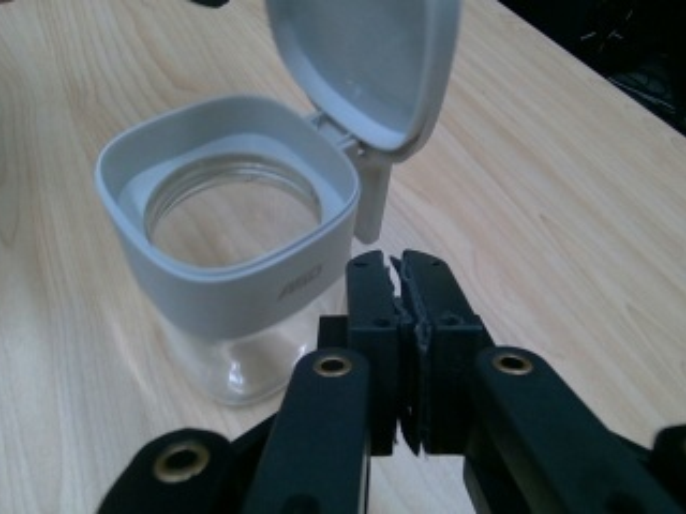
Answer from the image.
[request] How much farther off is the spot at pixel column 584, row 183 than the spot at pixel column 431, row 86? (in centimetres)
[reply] 19.3cm.
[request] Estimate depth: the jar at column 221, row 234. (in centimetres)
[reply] 26.7cm.
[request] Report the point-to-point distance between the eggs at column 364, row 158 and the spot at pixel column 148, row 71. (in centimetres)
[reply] Can't see any eggs.
